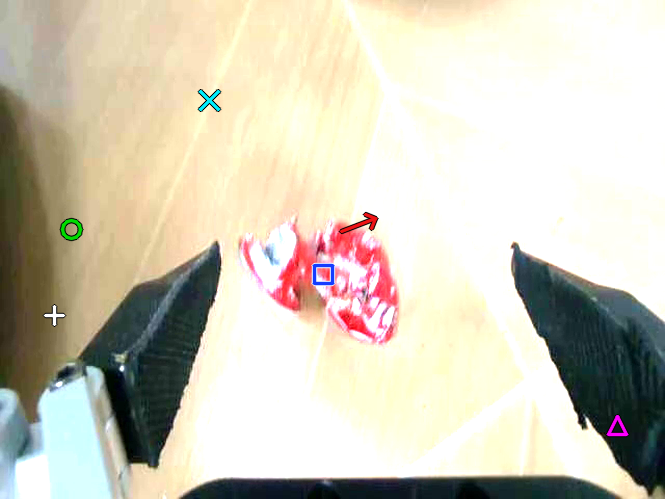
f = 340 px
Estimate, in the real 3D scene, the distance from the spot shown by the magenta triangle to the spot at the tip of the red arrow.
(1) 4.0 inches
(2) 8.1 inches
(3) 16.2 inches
2
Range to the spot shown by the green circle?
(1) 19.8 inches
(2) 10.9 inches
2
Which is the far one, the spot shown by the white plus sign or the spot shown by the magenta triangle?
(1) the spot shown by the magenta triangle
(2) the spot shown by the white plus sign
2
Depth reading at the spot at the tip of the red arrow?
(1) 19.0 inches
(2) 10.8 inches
2
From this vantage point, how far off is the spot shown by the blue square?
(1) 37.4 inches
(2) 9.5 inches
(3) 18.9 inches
2
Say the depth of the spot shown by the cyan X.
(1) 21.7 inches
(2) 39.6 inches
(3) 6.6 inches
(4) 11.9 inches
4
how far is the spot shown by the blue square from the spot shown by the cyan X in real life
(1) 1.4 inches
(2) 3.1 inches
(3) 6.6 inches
3
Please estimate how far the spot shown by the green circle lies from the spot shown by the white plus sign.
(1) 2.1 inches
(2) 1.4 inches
1
